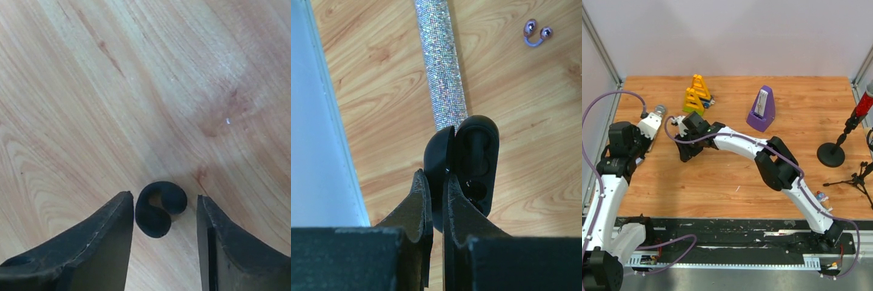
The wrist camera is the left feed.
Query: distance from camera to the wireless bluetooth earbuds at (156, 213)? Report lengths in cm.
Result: 15.4cm, roughly.
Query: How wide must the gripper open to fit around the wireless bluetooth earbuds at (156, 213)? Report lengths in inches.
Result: Around 0.7in across.
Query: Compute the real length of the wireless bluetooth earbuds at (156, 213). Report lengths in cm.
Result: 2.7cm end to end.
